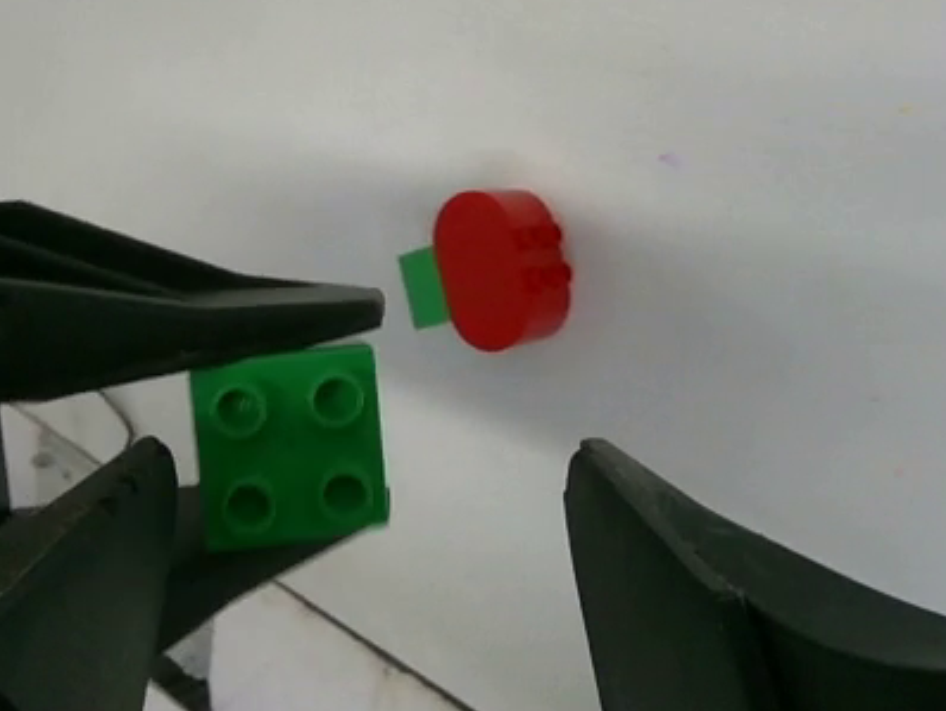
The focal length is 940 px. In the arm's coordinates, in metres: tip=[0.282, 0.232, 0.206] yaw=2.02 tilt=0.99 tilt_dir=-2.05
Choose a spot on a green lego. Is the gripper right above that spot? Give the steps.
Green lego: at (288, 424)
Spot straight below the gripper: (381, 456)
Offset right in the picture ≈ -0.012 m
Offset up in the picture ≈ 0.005 m
Picture right, in the arm's axes = (cos(yaw), sin(yaw)) = (cos(2.02), sin(2.02)) = (-0.434, 0.901)
Picture up, in the arm's axes = (-sin(yaw), cos(yaw)) = (-0.901, -0.434)
Move = offset right * picture right + offset up * picture up = -0.012 * (-0.434, 0.901) + 0.005 * (-0.901, -0.434) = (0.001, -0.013) m
Goal = tip + move = (0.282, 0.232) + (0.001, -0.013) = (0.283, 0.219) m
Length of the move = sqrt(0.001^2 + (-0.013)^2) = 0.013 m
Lined up (within 0.02 m)? 0.013 < 0.02, so yes
